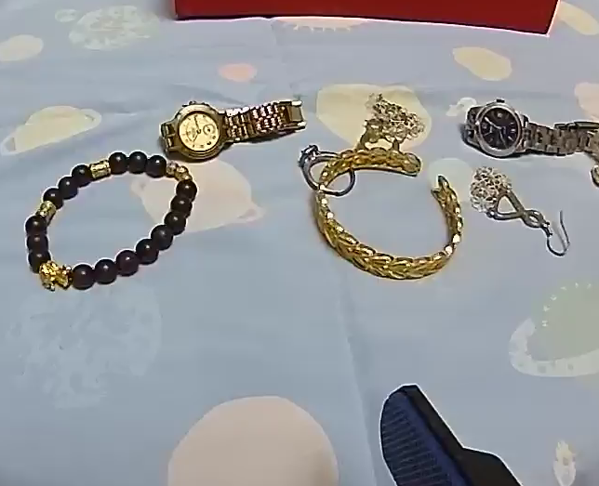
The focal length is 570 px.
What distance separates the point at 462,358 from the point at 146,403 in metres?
0.101

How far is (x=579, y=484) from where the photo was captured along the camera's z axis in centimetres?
15.5

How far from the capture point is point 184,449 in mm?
152

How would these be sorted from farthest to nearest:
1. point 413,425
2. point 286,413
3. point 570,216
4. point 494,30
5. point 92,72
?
point 494,30, point 92,72, point 570,216, point 286,413, point 413,425

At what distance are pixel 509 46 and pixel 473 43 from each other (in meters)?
0.024

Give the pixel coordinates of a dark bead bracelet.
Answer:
(109, 219)

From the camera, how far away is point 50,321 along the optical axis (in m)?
0.173

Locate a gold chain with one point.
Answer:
(390,124)

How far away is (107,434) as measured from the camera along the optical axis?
152 millimetres

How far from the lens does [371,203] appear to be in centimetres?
22.2

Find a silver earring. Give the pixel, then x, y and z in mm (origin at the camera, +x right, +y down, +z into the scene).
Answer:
(510, 206), at (89, -15, 229)

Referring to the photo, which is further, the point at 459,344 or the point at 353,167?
the point at 353,167

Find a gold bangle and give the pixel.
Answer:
[388, 226]

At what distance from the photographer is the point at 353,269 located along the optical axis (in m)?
0.200

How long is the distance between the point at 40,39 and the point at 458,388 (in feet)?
0.902

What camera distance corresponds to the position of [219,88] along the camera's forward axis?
0.859 ft

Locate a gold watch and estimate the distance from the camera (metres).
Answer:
[227,126], 0.236 metres

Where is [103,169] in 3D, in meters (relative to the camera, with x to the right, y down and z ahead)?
(-0.077, -0.030, 0.219)

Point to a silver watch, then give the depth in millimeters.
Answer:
(532, 131), 250 millimeters

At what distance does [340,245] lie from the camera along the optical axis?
202 mm

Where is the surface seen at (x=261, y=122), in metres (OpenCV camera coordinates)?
(-0.015, -0.050, 0.237)

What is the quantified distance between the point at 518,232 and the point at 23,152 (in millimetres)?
208

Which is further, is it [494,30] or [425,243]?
[494,30]
